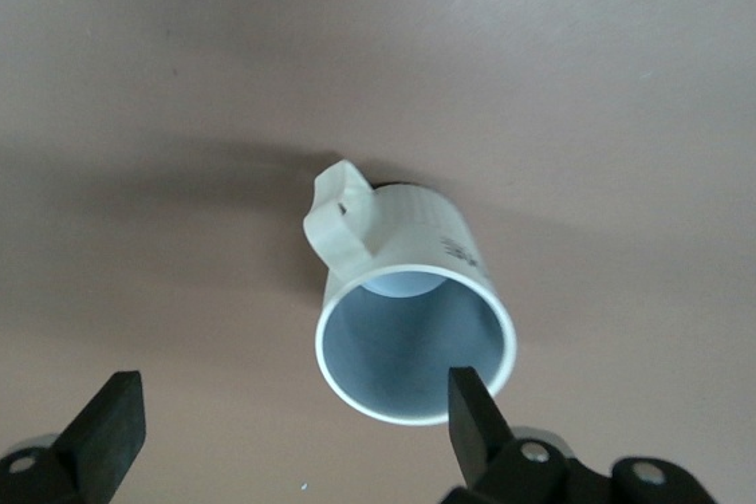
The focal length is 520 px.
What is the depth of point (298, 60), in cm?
26.5
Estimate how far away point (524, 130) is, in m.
0.27
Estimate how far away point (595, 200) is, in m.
0.28
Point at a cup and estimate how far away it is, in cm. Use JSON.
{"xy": [413, 308], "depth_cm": 29.4}
